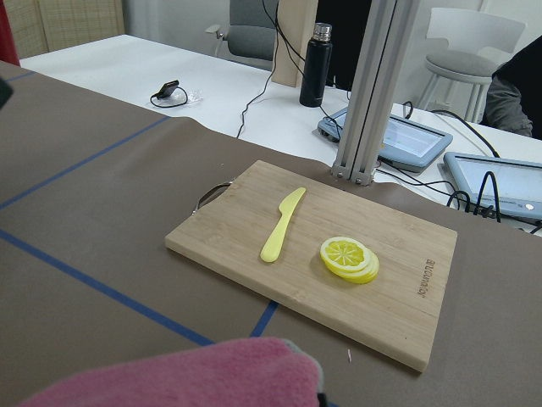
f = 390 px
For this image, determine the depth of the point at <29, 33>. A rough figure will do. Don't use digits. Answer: one hundred eighty-three centimetres
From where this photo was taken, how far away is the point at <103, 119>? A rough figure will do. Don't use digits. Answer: seventy-seven centimetres
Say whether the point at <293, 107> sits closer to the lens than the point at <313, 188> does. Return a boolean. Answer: false
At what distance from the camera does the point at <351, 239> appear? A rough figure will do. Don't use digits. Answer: forty-nine centimetres
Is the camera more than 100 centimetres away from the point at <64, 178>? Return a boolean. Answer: false
